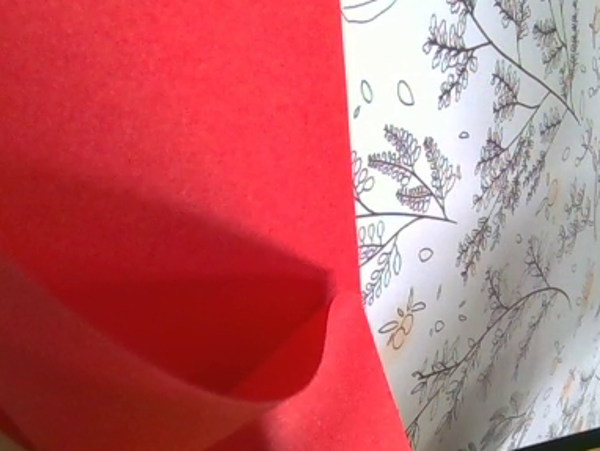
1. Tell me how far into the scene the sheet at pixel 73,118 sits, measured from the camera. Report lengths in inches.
2 inches.
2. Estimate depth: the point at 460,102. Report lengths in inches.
5 inches.
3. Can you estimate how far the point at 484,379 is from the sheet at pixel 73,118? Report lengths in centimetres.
16 centimetres.
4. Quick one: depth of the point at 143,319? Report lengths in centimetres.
7 centimetres.
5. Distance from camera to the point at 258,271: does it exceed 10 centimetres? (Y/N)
N.
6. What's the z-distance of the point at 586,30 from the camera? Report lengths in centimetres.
19 centimetres.
